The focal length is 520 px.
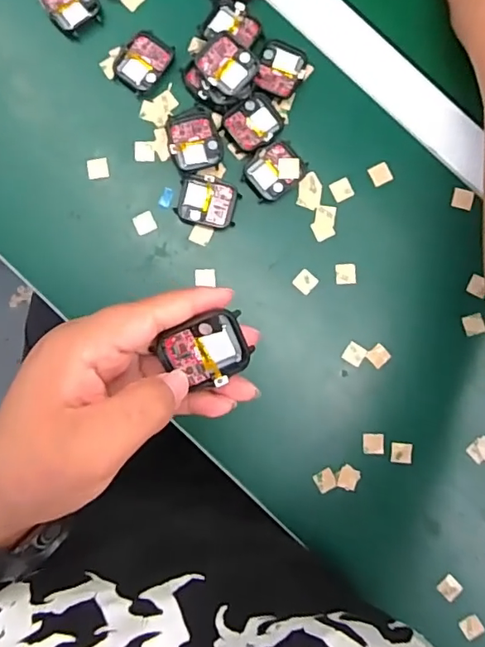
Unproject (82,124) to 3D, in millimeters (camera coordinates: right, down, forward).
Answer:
(-129, -161, 403)

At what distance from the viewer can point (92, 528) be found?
1.210ft

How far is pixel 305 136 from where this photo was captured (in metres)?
0.41

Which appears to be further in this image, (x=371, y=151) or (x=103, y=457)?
(x=371, y=151)

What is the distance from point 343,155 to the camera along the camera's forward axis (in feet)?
1.36

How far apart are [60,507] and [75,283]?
211 mm

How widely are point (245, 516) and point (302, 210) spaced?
24.8cm

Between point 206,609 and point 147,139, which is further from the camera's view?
point 147,139

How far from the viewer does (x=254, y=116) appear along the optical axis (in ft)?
1.32

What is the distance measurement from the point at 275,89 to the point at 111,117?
13.3 cm

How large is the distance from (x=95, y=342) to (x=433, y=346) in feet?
0.98

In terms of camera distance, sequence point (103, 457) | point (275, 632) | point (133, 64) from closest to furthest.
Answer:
1. point (103, 457)
2. point (275, 632)
3. point (133, 64)

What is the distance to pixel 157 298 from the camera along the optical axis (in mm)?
247

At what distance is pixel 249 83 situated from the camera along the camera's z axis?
38.8 cm

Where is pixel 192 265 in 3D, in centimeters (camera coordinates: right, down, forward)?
(-4.0, -4.6, 40.9)

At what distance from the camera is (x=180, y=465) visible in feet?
1.59

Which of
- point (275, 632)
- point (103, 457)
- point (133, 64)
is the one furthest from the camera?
point (133, 64)

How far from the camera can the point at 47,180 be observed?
1.318 feet

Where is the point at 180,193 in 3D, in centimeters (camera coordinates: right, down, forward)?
(-4.9, -10.3, 40.0)

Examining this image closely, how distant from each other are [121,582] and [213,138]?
0.31 metres

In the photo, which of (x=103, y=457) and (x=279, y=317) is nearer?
(x=103, y=457)

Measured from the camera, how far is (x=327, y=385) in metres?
0.42

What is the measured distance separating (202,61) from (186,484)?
35.9 centimetres
